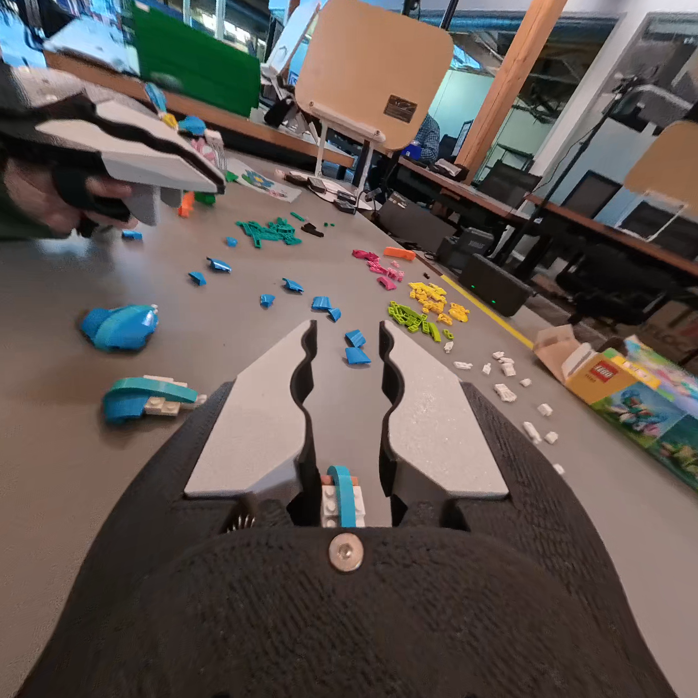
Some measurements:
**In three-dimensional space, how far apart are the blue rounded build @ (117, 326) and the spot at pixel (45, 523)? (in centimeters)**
11.9

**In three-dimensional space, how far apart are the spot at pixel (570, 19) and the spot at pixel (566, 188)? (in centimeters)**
162.1

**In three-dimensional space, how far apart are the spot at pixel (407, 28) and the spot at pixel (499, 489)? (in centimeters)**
92.5

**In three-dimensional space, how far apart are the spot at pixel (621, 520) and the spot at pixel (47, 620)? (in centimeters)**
36.1

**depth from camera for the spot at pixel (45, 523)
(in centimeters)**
12.5

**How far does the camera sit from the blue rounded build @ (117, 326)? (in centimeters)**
19.8

